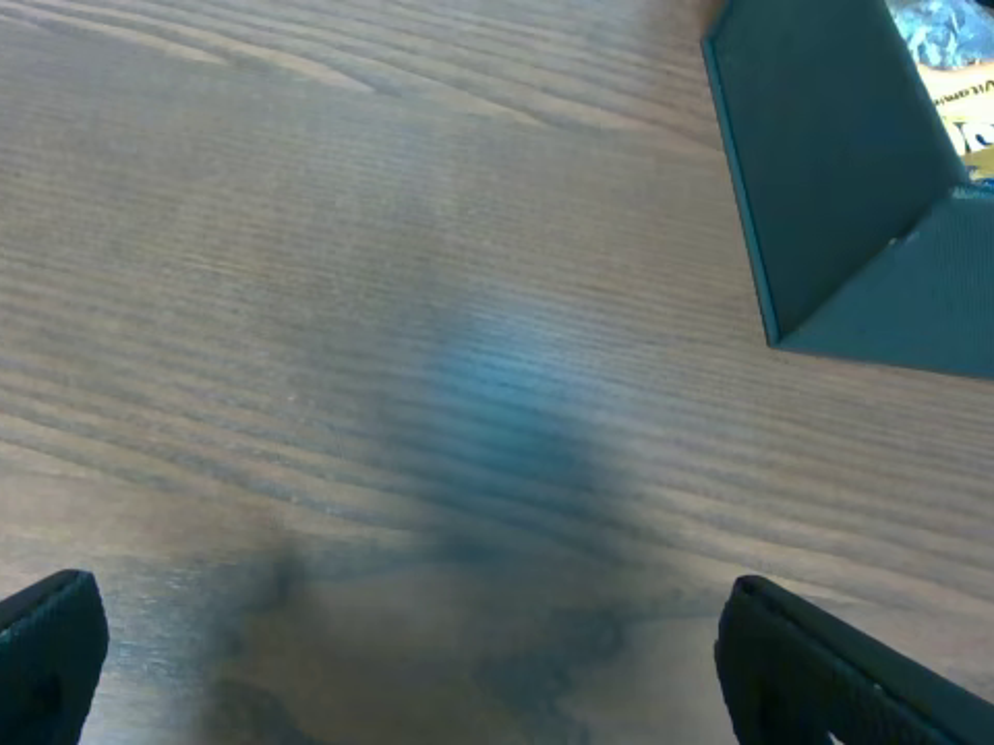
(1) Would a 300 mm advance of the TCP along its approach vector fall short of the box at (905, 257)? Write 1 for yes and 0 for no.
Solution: 0
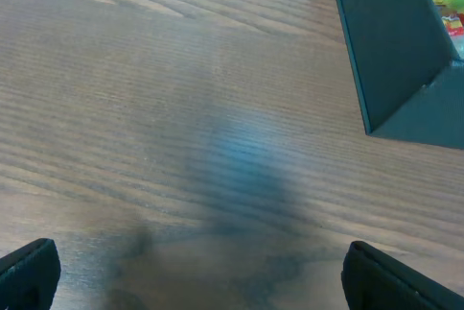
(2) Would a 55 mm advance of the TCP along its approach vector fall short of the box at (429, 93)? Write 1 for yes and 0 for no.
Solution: 1
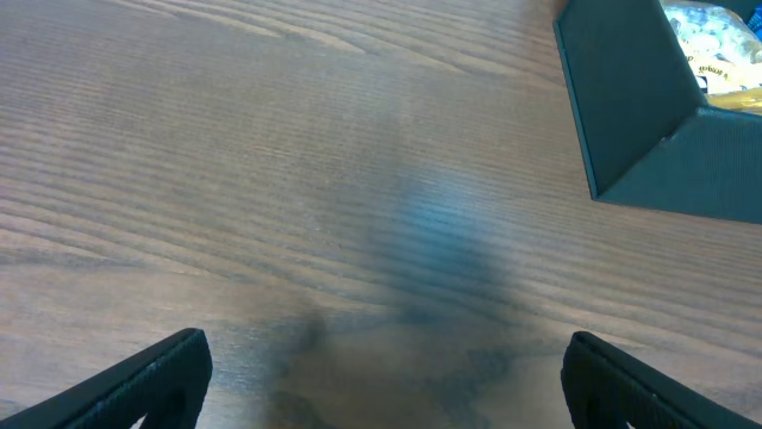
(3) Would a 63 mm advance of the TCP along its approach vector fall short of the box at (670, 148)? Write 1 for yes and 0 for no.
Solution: 1
